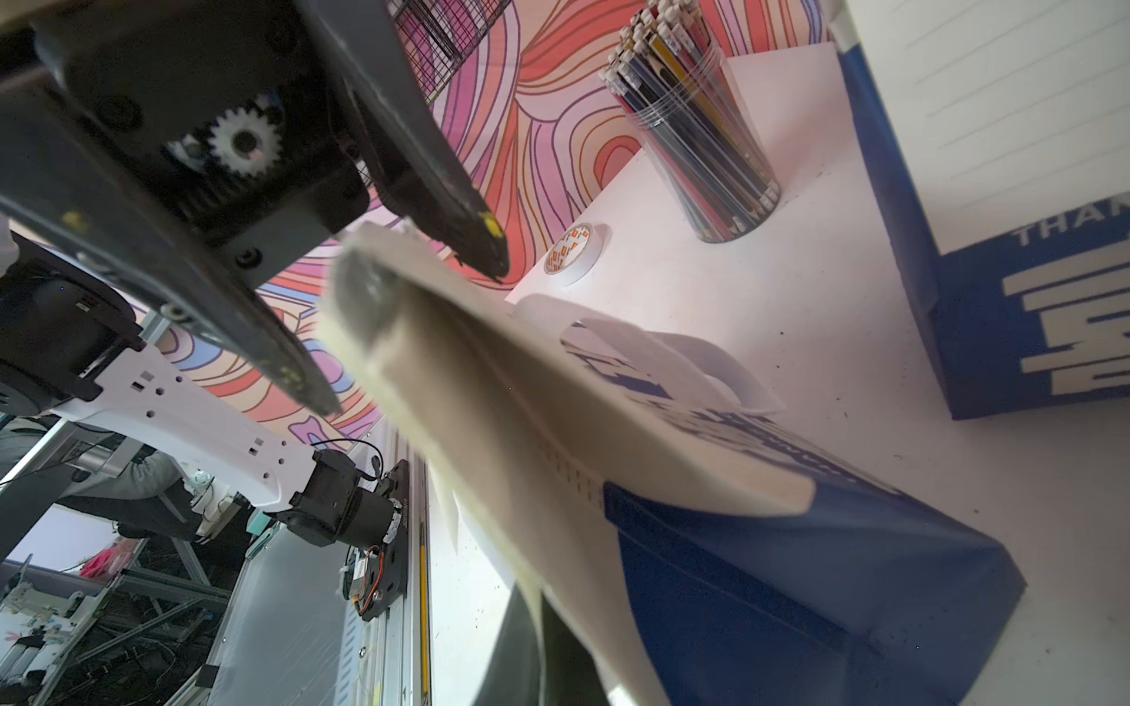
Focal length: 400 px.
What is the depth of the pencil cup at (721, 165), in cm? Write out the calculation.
Real span ≈ 15.1 cm
Edge pixels: (670, 79), (757, 225)
Apparent span = √((757 − 670)² + (225 − 79)²) = 170 px
Distance = focal length × real span / apparent span = 400 × 15.1 / 170 = 35.5 cm
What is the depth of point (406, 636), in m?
0.408
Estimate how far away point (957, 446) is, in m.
0.204
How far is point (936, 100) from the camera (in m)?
0.120
